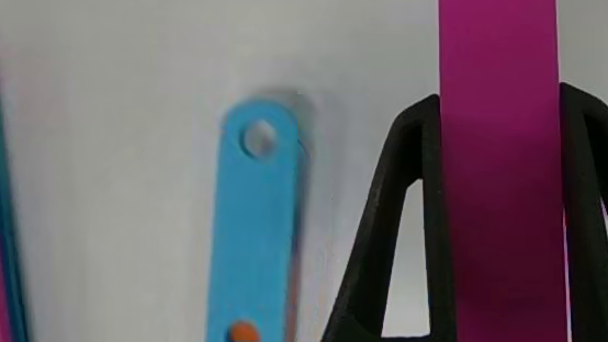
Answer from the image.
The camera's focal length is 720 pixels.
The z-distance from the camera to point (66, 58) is 208 millimetres.
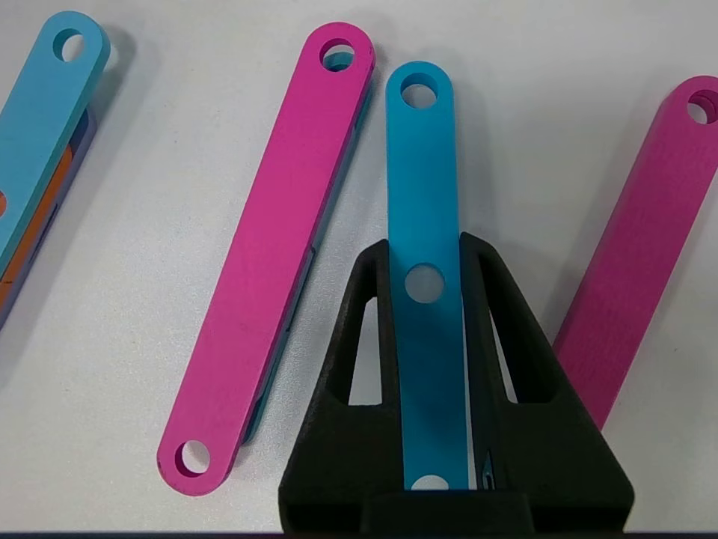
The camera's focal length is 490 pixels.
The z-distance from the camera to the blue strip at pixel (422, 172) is 128 millimetres.
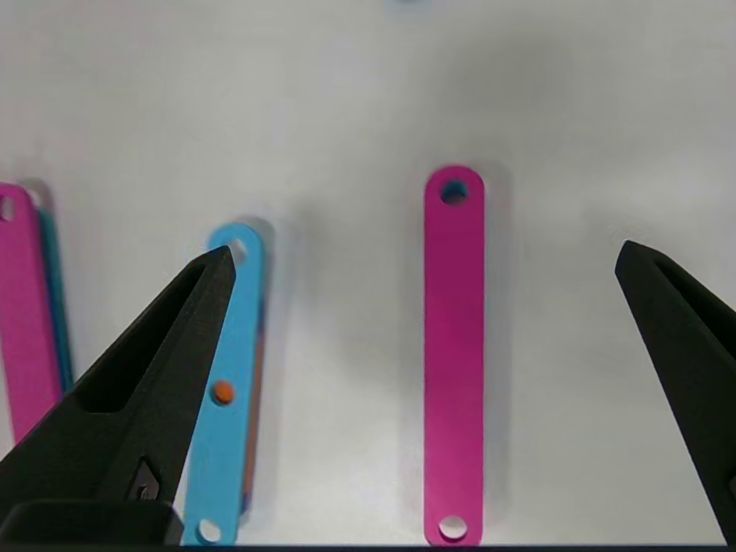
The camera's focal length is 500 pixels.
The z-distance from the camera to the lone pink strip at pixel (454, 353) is 163 millimetres.
